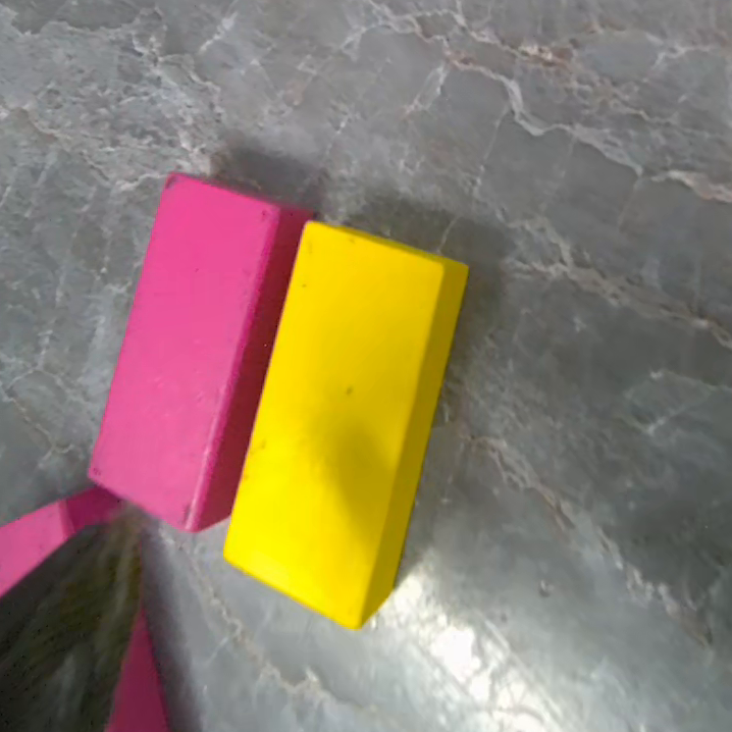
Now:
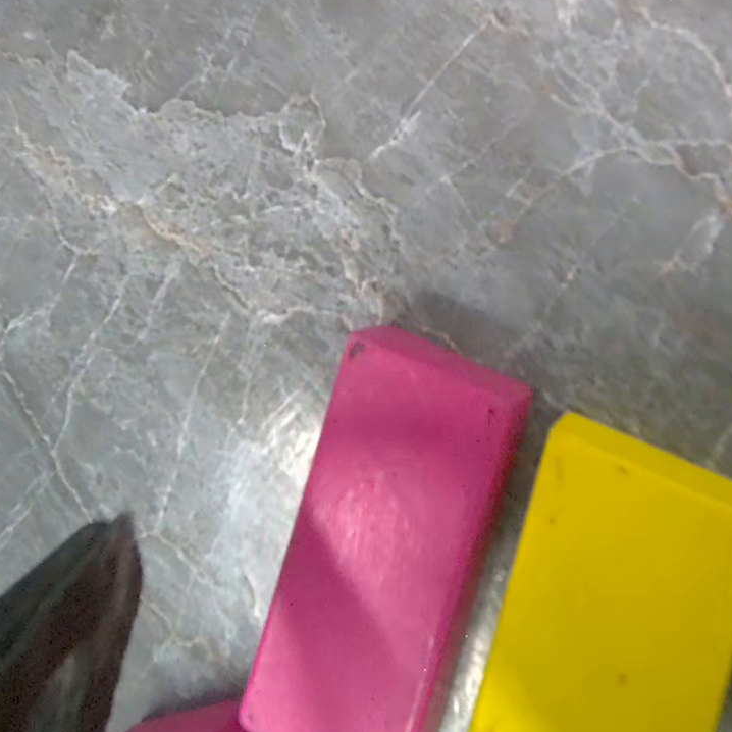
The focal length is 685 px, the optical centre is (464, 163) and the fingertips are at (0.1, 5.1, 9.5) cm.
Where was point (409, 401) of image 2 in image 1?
[206, 216]
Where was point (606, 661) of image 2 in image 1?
[338, 380]
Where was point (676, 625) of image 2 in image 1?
[385, 346]
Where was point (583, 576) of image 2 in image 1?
[325, 322]
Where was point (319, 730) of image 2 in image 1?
[142, 467]
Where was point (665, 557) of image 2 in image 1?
[379, 300]
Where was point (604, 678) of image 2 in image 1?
[337, 392]
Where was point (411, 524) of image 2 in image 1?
[209, 306]
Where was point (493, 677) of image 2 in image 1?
[266, 408]
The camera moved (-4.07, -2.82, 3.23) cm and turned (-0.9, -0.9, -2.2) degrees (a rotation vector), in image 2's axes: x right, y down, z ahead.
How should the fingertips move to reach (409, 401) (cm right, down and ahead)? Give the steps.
Same point in image 1: (206, 216)
Lens distortion: small
Corrected for the turn = (206, 216) rotated by (0.9, 0.9, 2.2) degrees = (217, 195)
Parallax in y = 195 - 401 = -206 px
Pixels from centre = 195 - 163 = 32 px
Depth = (focal length * move down - pixels from centre * move ahead) / parallax = (685 * (-2.82) - 32 * 3.23) / (-206) = (-1931.7 - 103.36) / (-206) = -2035.06 / (-206) = 9.9 cm
Right of the camera ≈ -0.8 cm
Down from the camera ≈ 3.2 cm
Offset = (right, down, depth) - fingertips = (-0.8, 3.2, 9.9) - (0.1, 5.1, 9.5) = (-0.9, -1.9, 0.4) cm
Between the fingers? maybe
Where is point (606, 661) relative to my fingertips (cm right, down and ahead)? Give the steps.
Same point in image 1: (338, 380)
Lens distortion: small
Corrected for the turn = (338, 380) rotated by (0.9, 0.9, 2.2) degrees = (342, 363)
Parallax in y = 363 - 661 = -298 px
Pixels from centre = 363 - 163 = 200 px
Depth = (focal length * move down - pixels from centre * move ahead) / parallax = (685 * (-2.82) - 200 * 3.23) / (-298) = (-1931.7 - 646) / (-298) = -2577.7 / (-298) = 8.6 cm
Right of the camera ≈ 1.8 cm
Down from the camera ≈ 5.9 cm
Offset = (right, down, depth) - fingertips = (1.8, 5.9, 8.6) - (0.1, 5.1, 9.5) = (1.7, 0.8, -0.9) cm
Between the fingers? yes
